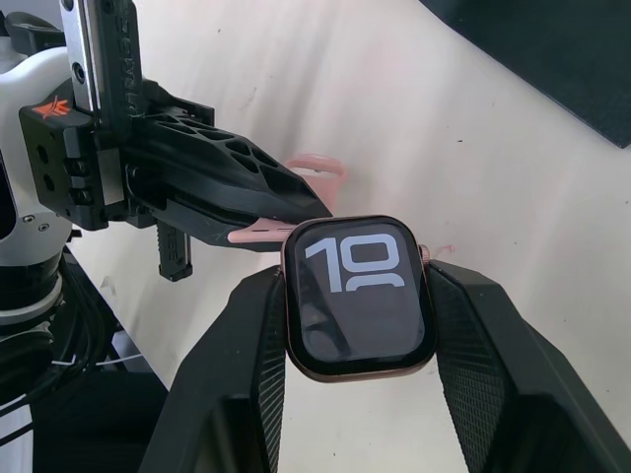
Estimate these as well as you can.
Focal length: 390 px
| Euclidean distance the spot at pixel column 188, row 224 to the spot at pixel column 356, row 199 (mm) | 90 |
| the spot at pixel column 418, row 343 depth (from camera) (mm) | 87 |
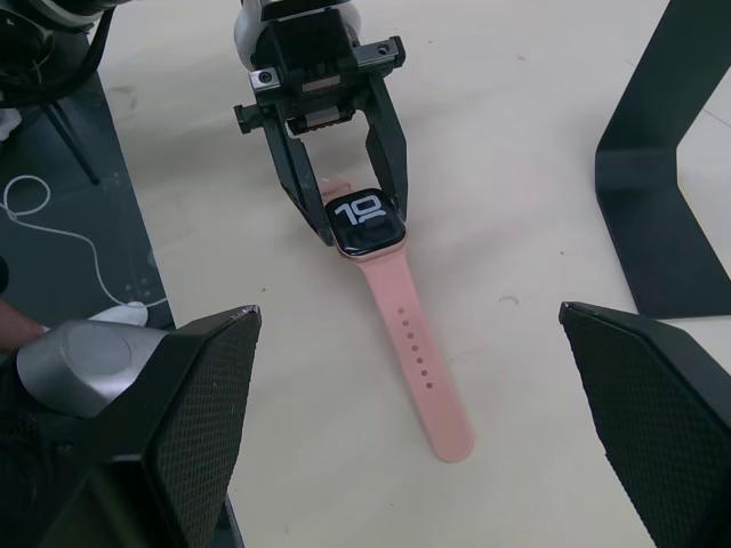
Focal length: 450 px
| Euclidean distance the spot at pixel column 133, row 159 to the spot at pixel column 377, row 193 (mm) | 217 |
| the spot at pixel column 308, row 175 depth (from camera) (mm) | 218 |
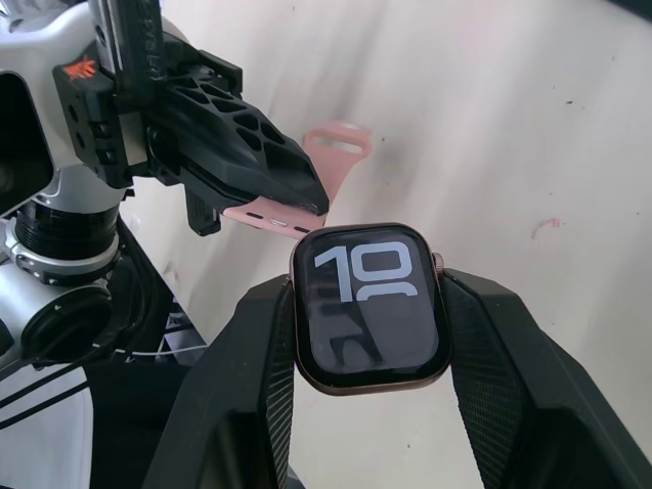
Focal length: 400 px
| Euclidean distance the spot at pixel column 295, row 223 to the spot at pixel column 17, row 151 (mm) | 105 |
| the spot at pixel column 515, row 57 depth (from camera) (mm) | 162 |
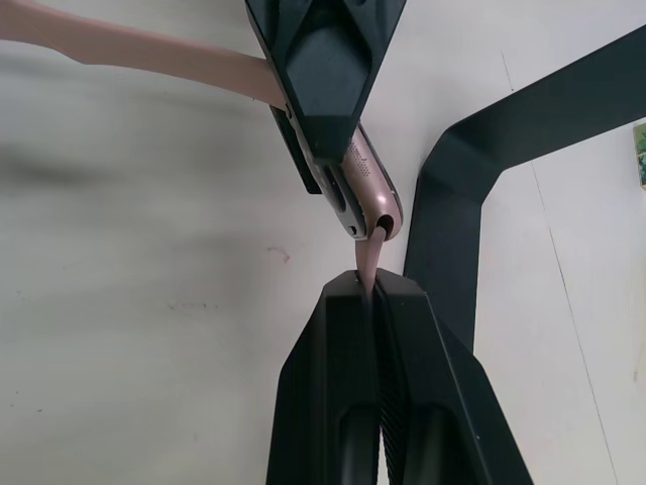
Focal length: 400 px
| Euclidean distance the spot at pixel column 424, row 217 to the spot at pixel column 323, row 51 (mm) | 163 |
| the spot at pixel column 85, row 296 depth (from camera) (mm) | 130 |
